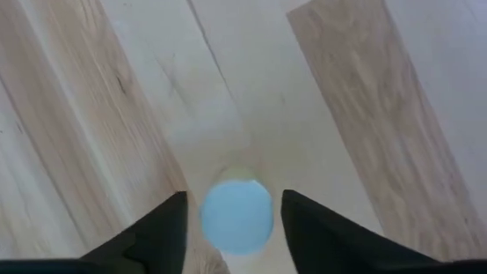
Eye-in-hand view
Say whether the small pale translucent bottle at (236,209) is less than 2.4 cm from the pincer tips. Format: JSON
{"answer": true}
